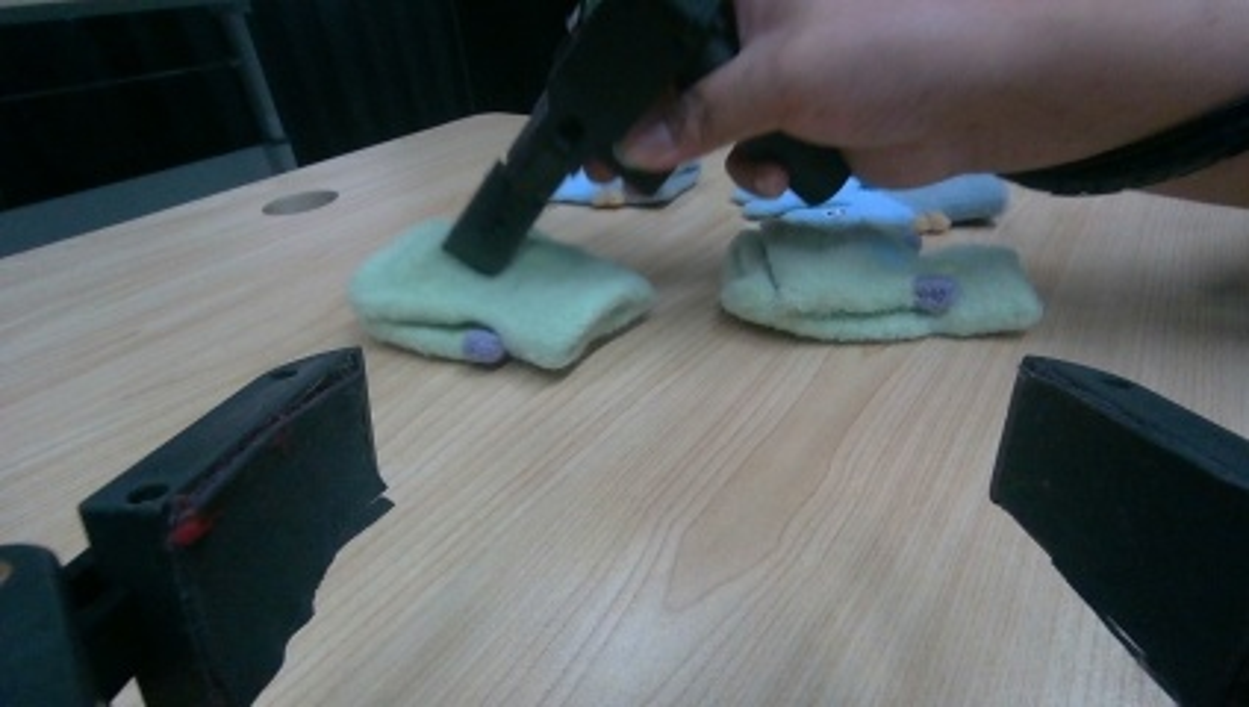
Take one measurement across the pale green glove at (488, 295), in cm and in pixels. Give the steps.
Actual size ≈ 11.5 cm
Opposite edges: (355, 280), (642, 314)
Size in pixels = √((642 − 355)² + (314 − 280)²) = 289 px
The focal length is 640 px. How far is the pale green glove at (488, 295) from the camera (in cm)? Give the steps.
Depth = focal length × actual size ÷ size in pixels = 640 × 11.5 ÷ 289 = 25.5 cm
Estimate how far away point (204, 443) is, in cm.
6.5
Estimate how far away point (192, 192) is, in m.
1.47
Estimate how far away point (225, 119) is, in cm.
148.2
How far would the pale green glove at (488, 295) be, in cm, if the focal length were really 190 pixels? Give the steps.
Depth = focal length × actual size ÷ size in pixels = 190 × 11.5 ÷ 289 = 7.6 cm
